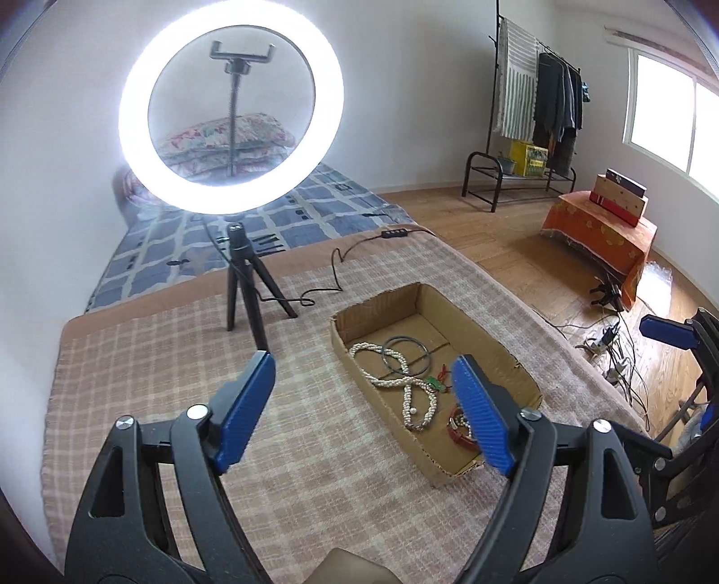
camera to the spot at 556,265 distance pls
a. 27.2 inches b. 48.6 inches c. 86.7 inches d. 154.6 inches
b. 48.6 inches
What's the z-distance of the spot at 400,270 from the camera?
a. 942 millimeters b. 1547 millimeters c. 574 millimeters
c. 574 millimeters
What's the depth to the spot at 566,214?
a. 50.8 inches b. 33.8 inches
a. 50.8 inches
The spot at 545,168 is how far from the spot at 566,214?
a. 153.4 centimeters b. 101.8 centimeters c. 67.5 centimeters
b. 101.8 centimeters
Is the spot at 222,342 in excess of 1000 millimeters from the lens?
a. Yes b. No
b. No
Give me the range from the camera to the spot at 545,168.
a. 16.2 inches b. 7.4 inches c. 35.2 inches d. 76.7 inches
d. 76.7 inches
